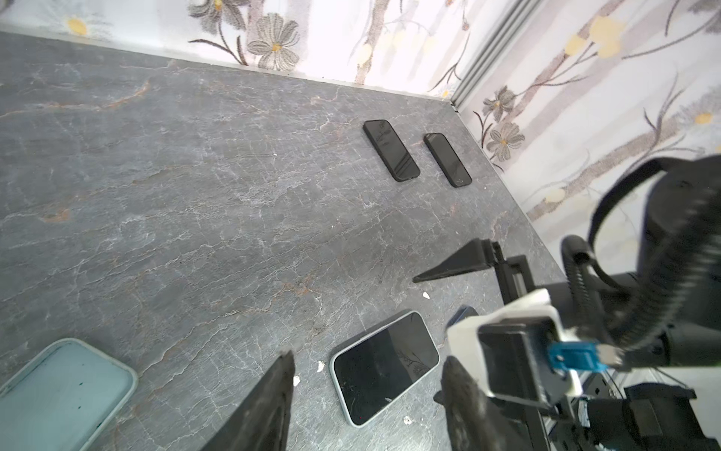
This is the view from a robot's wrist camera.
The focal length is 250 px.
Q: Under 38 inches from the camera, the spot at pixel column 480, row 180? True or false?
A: True
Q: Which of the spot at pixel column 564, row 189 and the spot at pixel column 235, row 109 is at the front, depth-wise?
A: Looking at the spot at pixel column 564, row 189 and the spot at pixel column 235, row 109, the camera sits closer to the spot at pixel column 235, row 109.
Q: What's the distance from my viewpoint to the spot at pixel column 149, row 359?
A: The image puts the spot at pixel column 149, row 359 at a depth of 9.3 inches.
